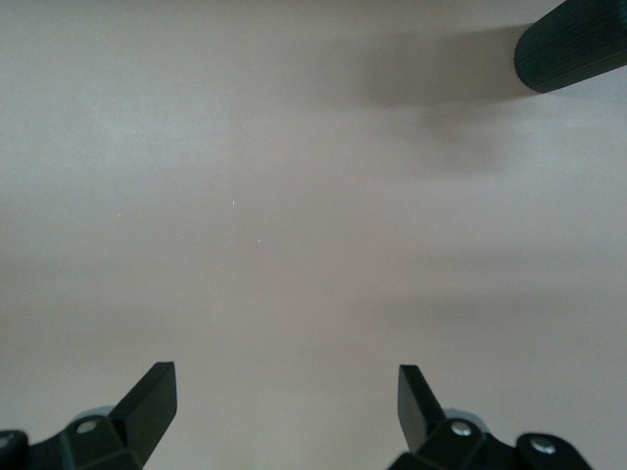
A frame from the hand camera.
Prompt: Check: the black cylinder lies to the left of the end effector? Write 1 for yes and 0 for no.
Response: 0

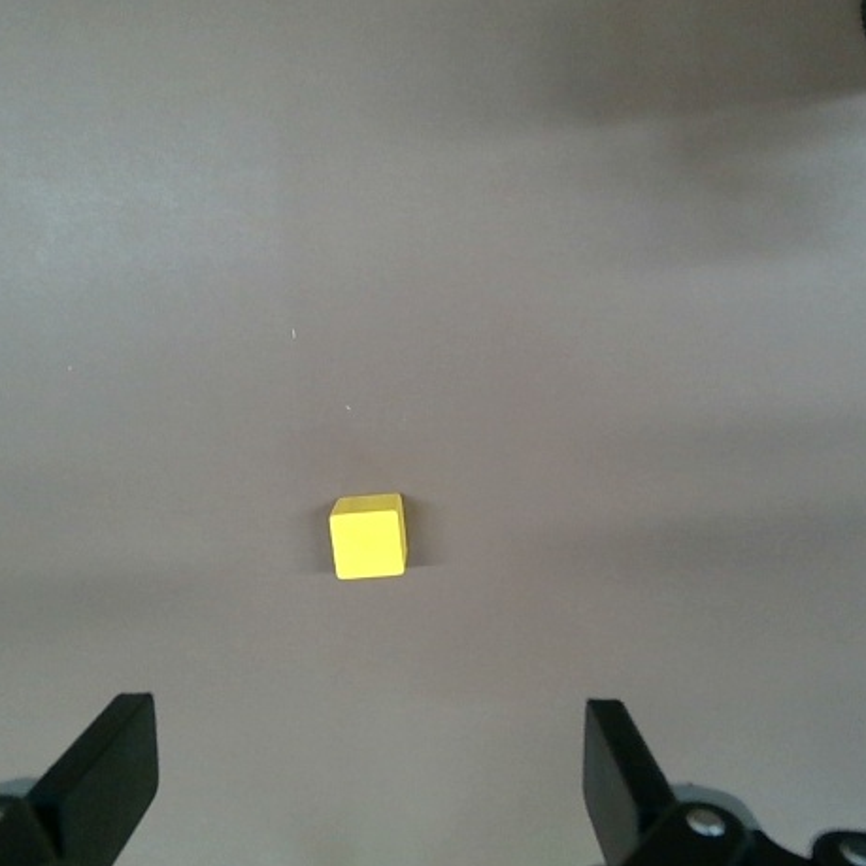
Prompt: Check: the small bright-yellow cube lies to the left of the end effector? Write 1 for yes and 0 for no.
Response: 1

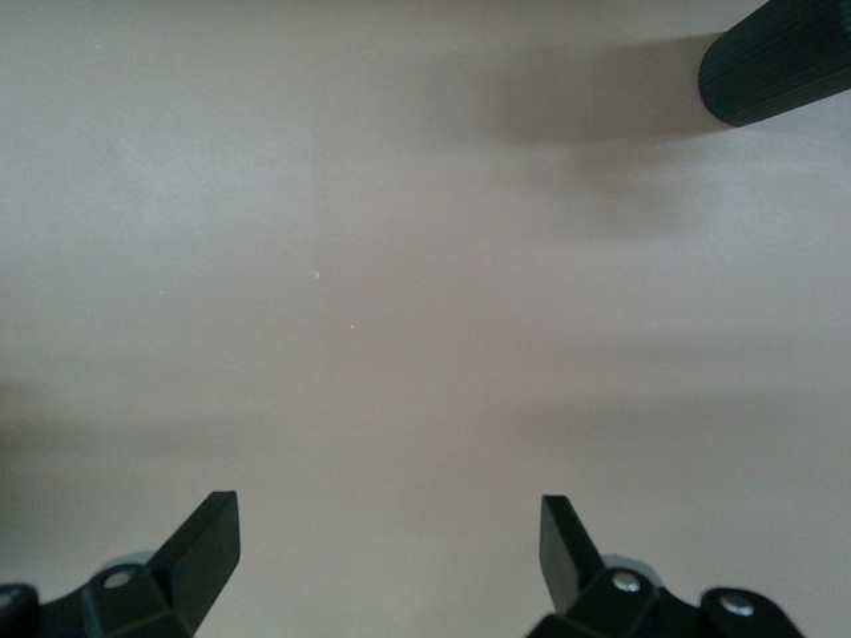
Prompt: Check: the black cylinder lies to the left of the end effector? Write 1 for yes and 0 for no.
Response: 0

